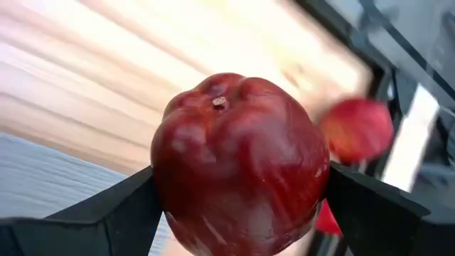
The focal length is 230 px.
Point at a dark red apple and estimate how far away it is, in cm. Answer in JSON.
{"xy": [238, 160], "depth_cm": 7.3}
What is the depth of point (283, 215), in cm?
7.9
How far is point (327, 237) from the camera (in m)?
0.32
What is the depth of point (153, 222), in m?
0.09
